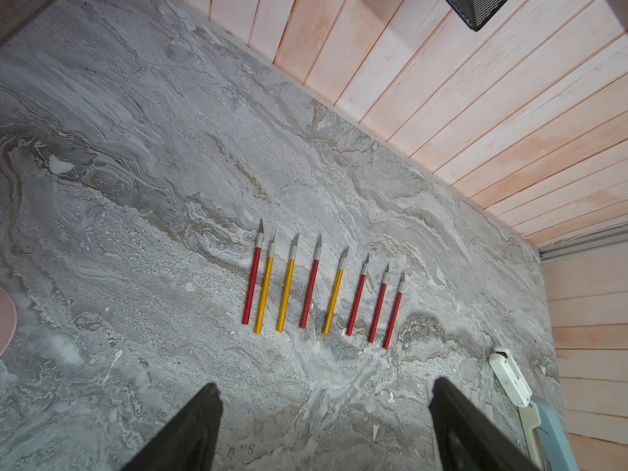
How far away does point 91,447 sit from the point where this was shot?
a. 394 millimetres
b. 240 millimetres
b. 240 millimetres
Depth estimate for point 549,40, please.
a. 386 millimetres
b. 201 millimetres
a. 386 millimetres
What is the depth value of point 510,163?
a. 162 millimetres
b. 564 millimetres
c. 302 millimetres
b. 564 millimetres
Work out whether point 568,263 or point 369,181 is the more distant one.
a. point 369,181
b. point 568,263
b. point 568,263
